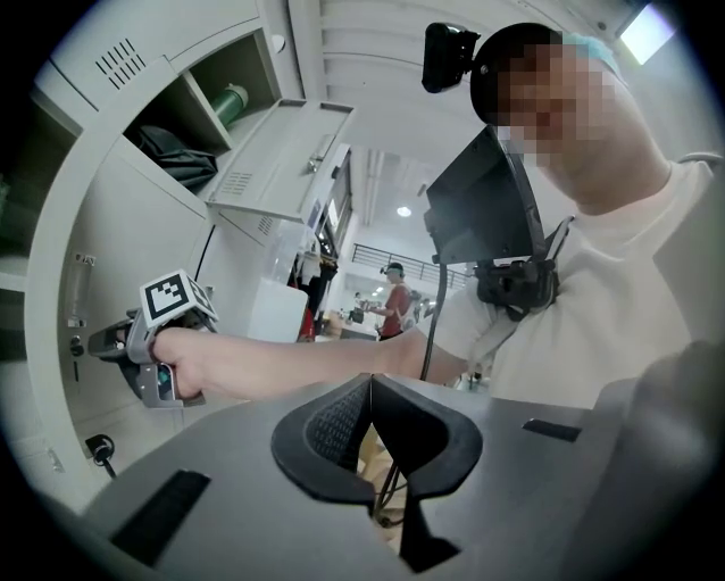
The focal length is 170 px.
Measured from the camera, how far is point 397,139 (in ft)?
3.80

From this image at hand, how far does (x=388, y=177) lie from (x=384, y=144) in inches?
135.06

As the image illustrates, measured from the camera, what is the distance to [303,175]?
331 mm

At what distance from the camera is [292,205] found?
0.32m

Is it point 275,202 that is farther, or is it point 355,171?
point 355,171

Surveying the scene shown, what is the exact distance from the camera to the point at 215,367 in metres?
0.15

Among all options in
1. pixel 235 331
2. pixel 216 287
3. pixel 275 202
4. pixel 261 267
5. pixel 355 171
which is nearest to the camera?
pixel 275 202

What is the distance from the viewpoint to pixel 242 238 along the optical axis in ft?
1.48

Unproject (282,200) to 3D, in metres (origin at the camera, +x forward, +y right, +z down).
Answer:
(0.317, -0.167, -0.187)

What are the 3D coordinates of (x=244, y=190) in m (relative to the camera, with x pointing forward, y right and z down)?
(0.313, -0.265, -0.225)

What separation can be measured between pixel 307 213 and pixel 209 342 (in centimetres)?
28.2

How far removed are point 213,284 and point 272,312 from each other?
367 millimetres

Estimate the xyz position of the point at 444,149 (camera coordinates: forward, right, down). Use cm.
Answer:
(113.0, 69.0, -119.5)

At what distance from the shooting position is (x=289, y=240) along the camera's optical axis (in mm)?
905

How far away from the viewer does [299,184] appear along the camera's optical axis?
32.6 centimetres

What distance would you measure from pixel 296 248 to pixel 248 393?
3.282ft

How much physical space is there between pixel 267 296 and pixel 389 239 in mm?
5516

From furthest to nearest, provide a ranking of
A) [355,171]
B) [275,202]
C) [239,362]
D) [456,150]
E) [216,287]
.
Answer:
[355,171], [456,150], [216,287], [275,202], [239,362]

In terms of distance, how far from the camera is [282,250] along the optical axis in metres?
0.85

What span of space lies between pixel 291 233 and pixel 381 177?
14.252ft

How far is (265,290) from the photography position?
0.64 meters

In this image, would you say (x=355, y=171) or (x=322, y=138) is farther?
(x=355, y=171)
